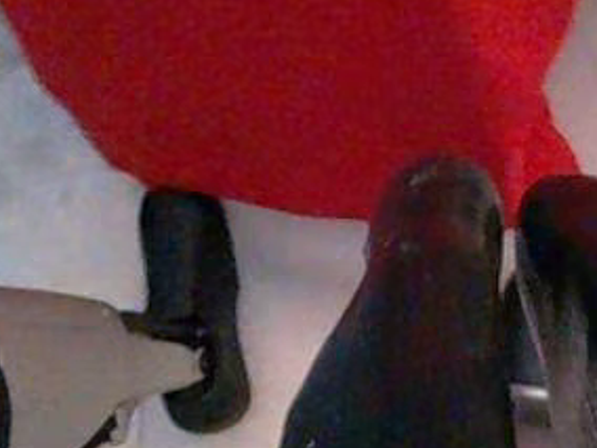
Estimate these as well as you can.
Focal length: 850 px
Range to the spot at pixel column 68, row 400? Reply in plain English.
The photo places the spot at pixel column 68, row 400 at a depth of 16.8 inches.
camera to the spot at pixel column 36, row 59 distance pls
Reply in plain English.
The estimated depth of the spot at pixel column 36, row 59 from the camera is 19.5 inches.
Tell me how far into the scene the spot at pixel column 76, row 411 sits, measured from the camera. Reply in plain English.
From where the picture was taken, the spot at pixel column 76, row 411 is about 17.0 inches away.
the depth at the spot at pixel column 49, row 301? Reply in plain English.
The spot at pixel column 49, row 301 sits 17.1 inches from the camera.
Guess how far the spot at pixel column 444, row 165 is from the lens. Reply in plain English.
The range from the camera to the spot at pixel column 444, row 165 is 3.7 inches.
